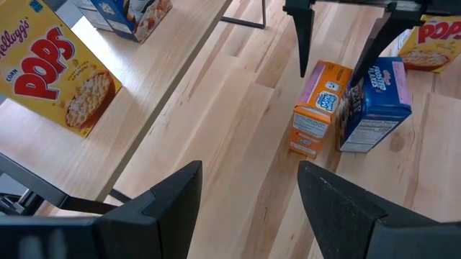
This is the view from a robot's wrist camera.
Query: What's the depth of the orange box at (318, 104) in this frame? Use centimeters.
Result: 23.9
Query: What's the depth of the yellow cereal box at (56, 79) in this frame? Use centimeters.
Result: 19.7
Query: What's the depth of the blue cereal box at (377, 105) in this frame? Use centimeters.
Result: 23.1
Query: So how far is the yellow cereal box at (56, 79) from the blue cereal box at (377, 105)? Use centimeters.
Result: 29.7
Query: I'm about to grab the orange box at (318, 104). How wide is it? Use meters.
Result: 0.040
